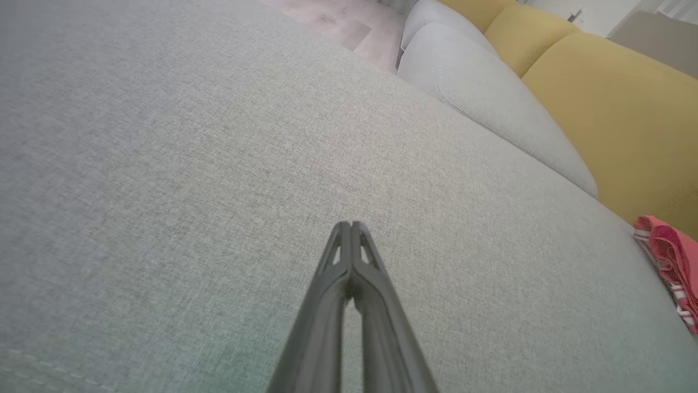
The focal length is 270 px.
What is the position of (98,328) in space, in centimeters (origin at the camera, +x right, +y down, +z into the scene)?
(-10.1, 4.9, 10.3)

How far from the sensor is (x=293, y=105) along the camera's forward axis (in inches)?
8.73

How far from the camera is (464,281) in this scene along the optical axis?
0.612 feet

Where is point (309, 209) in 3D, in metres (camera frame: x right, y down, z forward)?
(-0.025, 0.001, 0.169)

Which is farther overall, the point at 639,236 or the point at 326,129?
the point at 639,236

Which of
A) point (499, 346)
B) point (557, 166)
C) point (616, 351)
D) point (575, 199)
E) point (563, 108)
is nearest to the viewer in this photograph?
point (499, 346)

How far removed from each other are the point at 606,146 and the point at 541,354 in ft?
3.001

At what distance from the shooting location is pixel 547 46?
4.403 ft

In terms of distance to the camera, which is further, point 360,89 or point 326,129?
point 360,89

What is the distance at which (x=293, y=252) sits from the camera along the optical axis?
5.92 inches

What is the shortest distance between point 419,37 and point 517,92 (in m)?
0.555

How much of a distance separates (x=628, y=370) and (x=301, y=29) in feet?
1.667

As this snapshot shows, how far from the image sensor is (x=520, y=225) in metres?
0.253

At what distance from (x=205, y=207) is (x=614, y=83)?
1264 millimetres

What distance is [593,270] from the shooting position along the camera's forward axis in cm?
26.2

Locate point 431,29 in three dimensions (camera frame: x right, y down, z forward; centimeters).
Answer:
(37.9, -82.2, 120.6)

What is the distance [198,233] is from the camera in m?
0.137

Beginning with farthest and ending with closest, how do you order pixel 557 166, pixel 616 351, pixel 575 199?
pixel 557 166
pixel 575 199
pixel 616 351

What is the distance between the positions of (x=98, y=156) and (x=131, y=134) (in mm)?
21

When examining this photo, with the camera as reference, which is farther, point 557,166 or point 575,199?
point 557,166

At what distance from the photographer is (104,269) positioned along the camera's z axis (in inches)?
4.50

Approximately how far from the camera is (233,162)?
0.166 metres

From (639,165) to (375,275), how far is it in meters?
0.955
